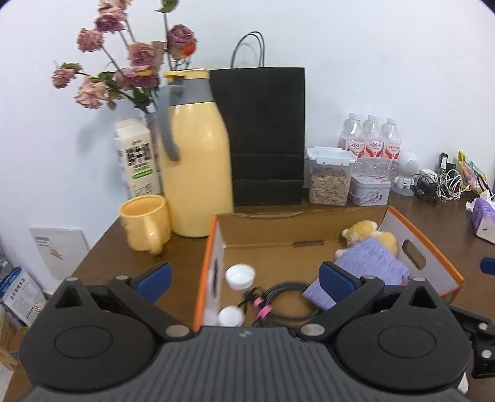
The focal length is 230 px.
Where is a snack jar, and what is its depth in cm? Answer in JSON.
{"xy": [329, 176], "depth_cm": 51.7}
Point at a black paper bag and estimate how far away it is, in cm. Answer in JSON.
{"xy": [263, 136], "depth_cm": 50.4}
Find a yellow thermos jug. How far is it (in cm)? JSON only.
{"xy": [198, 161], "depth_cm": 38.6}
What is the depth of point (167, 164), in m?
0.39
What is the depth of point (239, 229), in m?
0.39
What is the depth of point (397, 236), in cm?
34.6
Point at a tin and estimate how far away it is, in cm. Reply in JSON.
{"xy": [369, 190], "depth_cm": 52.5}
